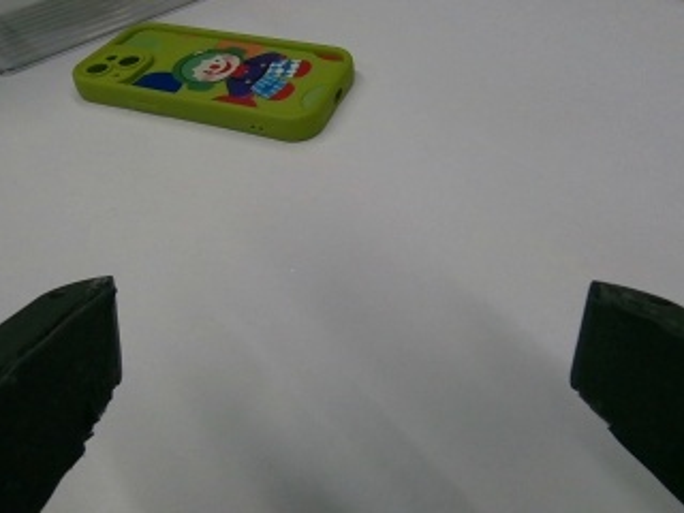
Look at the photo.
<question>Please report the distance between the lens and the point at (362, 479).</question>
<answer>I'd estimate 13.0 cm.</answer>
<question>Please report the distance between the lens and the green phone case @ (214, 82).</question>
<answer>I'd estimate 24.4 cm.</answer>
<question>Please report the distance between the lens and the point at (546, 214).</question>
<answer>I'd estimate 19.6 cm.</answer>
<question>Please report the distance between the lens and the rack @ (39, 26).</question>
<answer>I'd estimate 30.9 cm.</answer>
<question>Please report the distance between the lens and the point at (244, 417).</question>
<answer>I'd estimate 14.0 cm.</answer>
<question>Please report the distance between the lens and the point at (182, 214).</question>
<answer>I'd estimate 19.6 cm.</answer>
